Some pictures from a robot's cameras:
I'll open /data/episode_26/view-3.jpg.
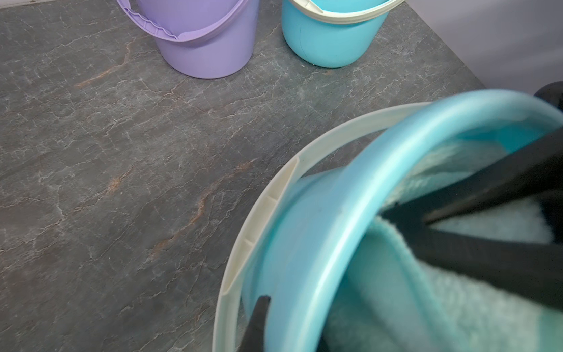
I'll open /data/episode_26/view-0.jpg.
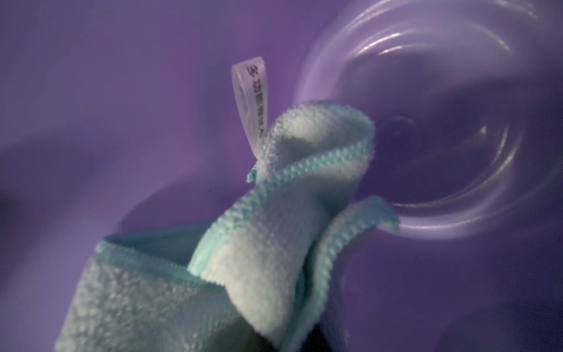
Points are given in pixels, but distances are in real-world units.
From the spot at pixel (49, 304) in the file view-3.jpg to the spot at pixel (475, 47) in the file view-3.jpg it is 809mm.
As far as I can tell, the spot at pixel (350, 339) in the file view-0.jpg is 135mm from the camera.
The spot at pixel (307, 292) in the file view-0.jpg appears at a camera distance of 65mm.
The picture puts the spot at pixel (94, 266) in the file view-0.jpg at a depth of 59mm.
